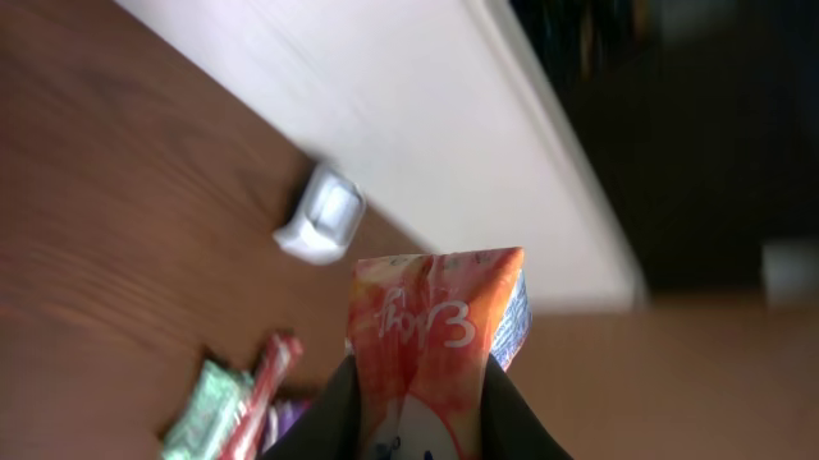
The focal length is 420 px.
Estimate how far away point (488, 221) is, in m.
0.775
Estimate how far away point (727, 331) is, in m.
0.887
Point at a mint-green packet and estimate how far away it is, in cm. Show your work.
Location: (197, 436)
Endpoints: (187, 406), (232, 430)
Span in the image = sqrt((232 - 187)**2 + (430 - 406)**2) = 51 px
Physical span ~ 6.1 cm
Distance from the camera = focal length * physical span / span in the image = 420 * 6.1 / 51 = 50.2 cm
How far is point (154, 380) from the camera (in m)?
0.465
